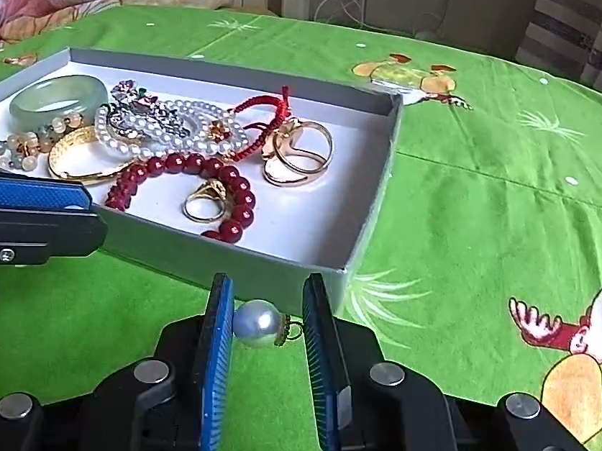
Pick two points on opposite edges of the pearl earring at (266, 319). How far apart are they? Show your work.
Physical size: about 1.3 cm
Endpoints: (266, 301), (266, 346)
Size in pixels = 346 - 301 = 45 px
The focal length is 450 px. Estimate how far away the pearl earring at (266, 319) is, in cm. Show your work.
Distance from the camera = focal length * physical size / size in pixels = 450 * 1.3 / 45 = 13.0 cm
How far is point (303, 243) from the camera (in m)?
0.207
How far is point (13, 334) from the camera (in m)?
0.155
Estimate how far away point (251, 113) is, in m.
0.314
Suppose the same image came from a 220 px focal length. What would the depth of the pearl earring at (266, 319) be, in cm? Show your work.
Distance from the camera = focal length * physical size / size in pixels = 220 * 1.3 / 45 = 6.4 cm
